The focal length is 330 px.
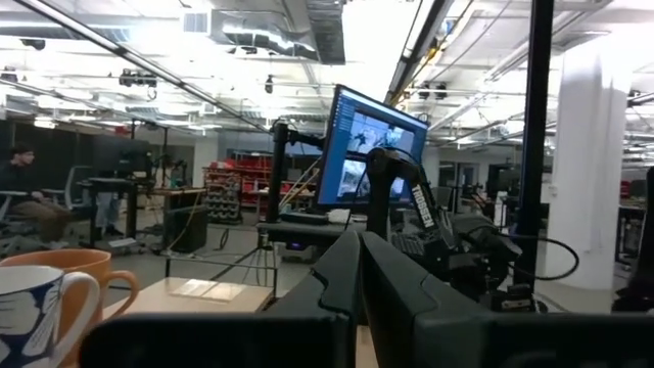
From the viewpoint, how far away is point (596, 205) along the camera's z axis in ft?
10.85

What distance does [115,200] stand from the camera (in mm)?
3699

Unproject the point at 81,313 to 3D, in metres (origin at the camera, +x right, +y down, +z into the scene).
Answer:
(-0.219, 0.111, 0.288)

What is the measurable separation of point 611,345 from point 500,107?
5255 mm

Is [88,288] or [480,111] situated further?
[480,111]

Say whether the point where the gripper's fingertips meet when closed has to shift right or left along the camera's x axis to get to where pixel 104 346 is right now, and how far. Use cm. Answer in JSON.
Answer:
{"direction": "left", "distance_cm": 3.5}

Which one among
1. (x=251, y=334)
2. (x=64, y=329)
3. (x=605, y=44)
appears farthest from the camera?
(x=605, y=44)

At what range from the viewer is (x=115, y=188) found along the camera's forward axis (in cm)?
353.7

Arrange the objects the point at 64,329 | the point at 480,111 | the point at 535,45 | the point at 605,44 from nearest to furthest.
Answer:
the point at 64,329 → the point at 535,45 → the point at 605,44 → the point at 480,111

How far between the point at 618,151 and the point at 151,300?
434.2 centimetres

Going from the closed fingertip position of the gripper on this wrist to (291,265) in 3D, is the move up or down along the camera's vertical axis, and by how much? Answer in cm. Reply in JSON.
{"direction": "down", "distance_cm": 81.7}

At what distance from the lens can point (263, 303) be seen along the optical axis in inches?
19.71

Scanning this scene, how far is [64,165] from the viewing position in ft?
11.63

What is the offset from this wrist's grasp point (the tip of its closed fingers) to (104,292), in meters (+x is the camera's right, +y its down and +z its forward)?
(-0.239, 0.089, 0.223)

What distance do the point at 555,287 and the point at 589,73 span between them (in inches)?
87.44

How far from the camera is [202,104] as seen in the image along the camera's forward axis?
4.98 meters

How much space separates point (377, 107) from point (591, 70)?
335.0 centimetres

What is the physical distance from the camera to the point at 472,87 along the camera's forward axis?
179.15 inches

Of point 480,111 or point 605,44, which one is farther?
point 480,111

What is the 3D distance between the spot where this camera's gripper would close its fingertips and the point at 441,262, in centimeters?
52.5

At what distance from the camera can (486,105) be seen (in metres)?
4.63

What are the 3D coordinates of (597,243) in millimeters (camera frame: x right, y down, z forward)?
(2722, 578, 3334)

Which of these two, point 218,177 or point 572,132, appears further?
point 218,177

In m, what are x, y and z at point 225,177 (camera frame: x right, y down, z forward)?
(-1.529, -0.141, 4.835)

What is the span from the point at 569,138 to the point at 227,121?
444.0cm

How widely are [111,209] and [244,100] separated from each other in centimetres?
235.2

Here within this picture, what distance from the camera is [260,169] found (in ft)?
16.46
